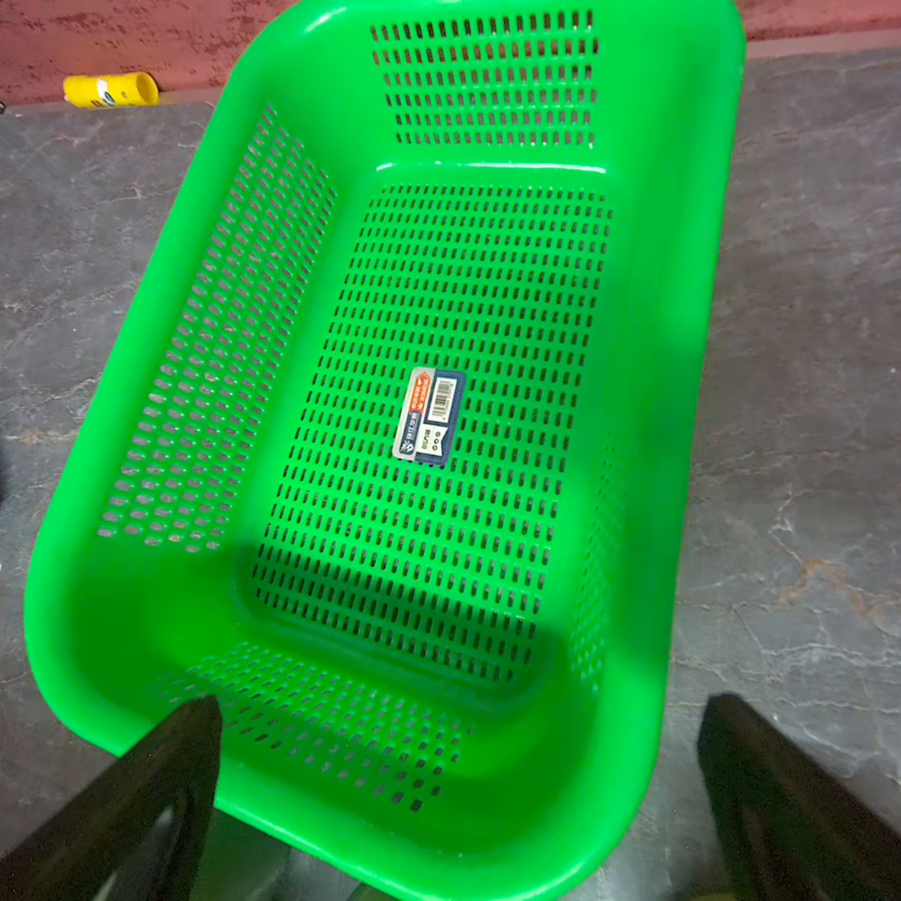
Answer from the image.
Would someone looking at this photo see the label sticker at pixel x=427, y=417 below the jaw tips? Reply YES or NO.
NO
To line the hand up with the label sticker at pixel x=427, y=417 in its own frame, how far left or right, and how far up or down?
1.6 centimeters to the left; 3.5 centimeters down
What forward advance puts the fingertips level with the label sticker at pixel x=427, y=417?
Approx. 21.5 centimeters
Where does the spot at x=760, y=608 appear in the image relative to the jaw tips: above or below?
Above
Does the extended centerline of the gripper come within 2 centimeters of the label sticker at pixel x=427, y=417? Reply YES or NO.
NO
